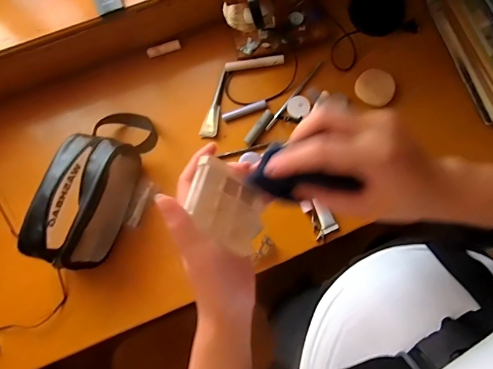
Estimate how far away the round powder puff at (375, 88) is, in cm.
71.7
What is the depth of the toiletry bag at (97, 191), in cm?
63.1
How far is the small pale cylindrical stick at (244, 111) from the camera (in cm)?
70.2
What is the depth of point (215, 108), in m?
0.708
